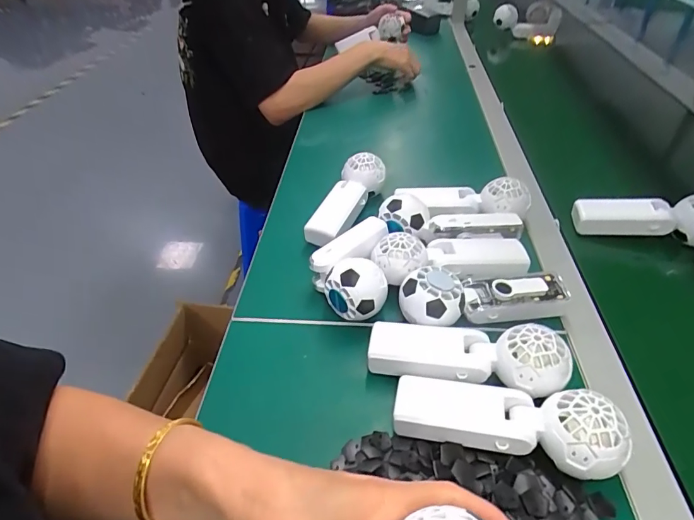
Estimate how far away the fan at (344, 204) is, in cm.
57.0
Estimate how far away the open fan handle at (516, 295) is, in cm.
44.7
